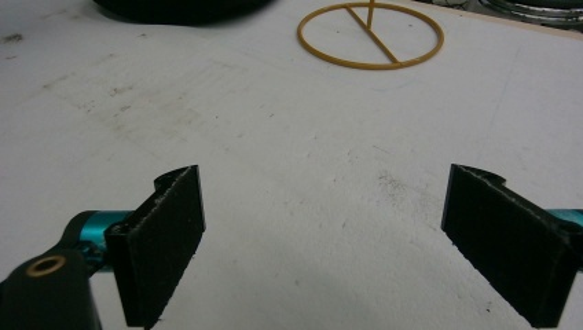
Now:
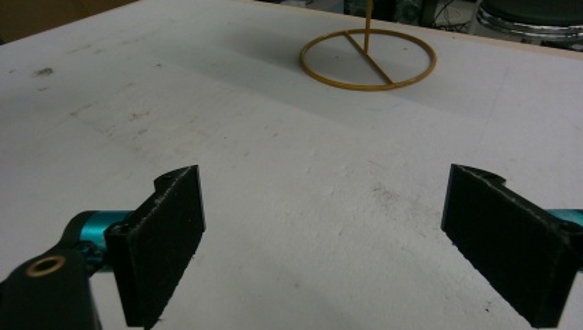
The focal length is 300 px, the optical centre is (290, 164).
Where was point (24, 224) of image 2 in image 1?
out of view
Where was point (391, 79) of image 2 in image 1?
[396, 57]
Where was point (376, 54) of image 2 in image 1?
[379, 30]
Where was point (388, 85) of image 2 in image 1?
[393, 64]
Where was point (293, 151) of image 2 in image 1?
[292, 134]
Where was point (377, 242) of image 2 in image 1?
[384, 235]
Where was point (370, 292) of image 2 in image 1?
[377, 290]
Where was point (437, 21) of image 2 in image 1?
[435, 1]
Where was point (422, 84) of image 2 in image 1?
[429, 64]
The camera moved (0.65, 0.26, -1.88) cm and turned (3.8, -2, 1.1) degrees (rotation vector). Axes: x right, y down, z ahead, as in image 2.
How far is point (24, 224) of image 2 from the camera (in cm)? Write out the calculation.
Match in image 1: out of view, so can't triangulate
Depth ≈ 21.1 cm
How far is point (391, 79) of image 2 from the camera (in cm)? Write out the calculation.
Match in image 1: (396, 57)
Lens distortion: small
Corrected for the turn = (396, 57) rotated by (-3.8, 2, -1.1) degrees = (404, 76)
Disparity in x = 404 − 391 = 13 px
Pixels from centre = 404 − 290 = 114 px
Depth = (focal length × move right − pixels from centre × move ahead) / disparity = (300 × 0.65 − 114 × (-1.88)) / 13 = (195 − (-214.32)) / 13 = 409.32 / 13 = 31.5 cm
